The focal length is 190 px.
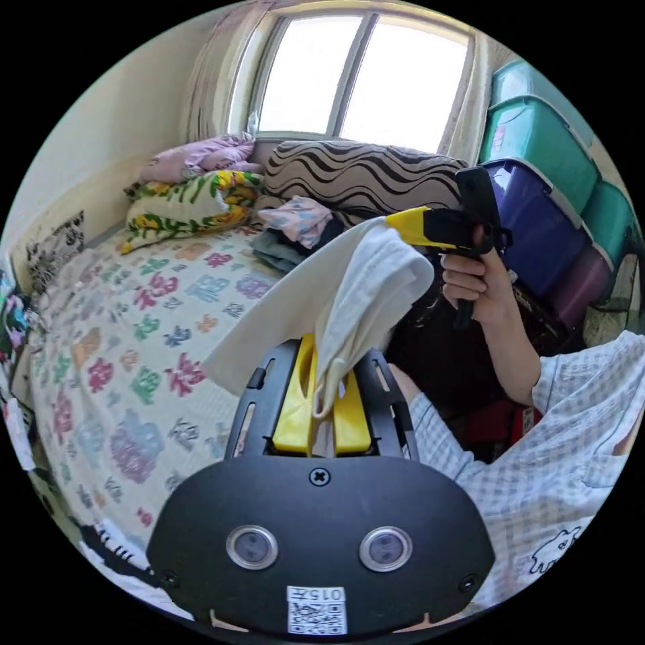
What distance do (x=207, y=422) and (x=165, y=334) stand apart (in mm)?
318

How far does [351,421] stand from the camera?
0.068 meters

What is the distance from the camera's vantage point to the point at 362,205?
759 mm

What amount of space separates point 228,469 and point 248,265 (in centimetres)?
82.8

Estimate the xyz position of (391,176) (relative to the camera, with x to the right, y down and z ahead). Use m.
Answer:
(0.281, -0.662, 0.630)

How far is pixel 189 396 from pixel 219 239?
2.966 feet

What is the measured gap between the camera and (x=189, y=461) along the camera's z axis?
0.267 meters

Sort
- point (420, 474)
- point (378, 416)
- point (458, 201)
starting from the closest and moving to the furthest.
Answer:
point (420, 474)
point (378, 416)
point (458, 201)

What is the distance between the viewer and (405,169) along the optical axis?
58.8 cm

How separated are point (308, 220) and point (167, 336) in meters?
0.651

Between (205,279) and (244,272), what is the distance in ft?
0.539

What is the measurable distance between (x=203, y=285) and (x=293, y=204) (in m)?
0.503

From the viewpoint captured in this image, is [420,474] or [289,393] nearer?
[420,474]

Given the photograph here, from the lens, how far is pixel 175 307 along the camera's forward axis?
51.9cm

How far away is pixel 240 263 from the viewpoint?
0.744 m

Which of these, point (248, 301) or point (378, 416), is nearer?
point (378, 416)

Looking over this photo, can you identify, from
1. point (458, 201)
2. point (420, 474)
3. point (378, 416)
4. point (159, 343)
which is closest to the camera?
point (420, 474)

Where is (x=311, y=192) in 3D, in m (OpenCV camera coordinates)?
(-0.078, -0.694, 0.812)

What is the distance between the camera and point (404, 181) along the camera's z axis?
2.036 feet

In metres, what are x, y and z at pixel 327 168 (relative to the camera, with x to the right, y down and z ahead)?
(0.004, -0.774, 0.720)

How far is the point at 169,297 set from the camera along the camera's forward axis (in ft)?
1.790

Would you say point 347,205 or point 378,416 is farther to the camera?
point 347,205

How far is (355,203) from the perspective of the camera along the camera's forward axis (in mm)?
766
